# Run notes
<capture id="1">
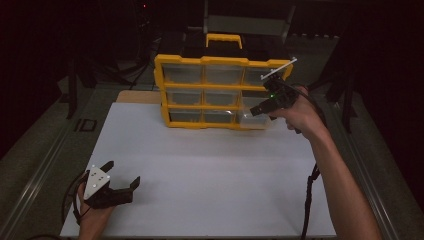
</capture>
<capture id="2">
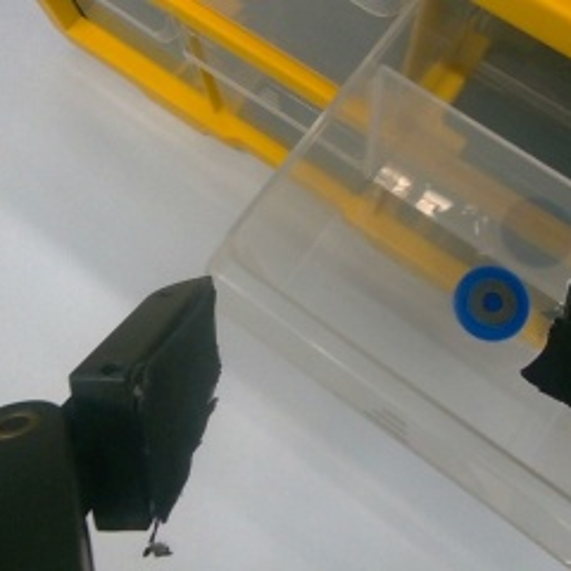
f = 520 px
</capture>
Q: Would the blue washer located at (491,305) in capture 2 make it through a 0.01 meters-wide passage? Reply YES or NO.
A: NO
